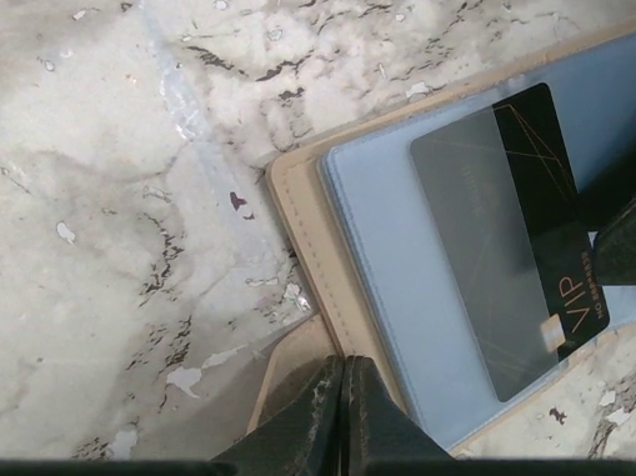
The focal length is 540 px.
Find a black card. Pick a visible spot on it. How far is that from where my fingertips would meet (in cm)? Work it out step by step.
Where the fingertips would meet: pixel (348, 368), depth ≈ 14.9 cm
Black card: pixel (492, 159), depth ≈ 16.0 cm
Forward = object depth - fingertip depth = 16.0 - 14.9 = 1.1 cm
Right of the fingertips ≈ 4.2 cm
Down from the fingertips ≈ -6.1 cm
Distance = sqrt(forward^2 + right^2 + down^2) = sqrt(1.1^2 + 4.2^2 + (-6.1)^2) = 7.5 cm
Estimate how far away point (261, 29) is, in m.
0.133
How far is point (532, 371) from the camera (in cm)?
17.7
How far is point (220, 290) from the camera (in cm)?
13.7
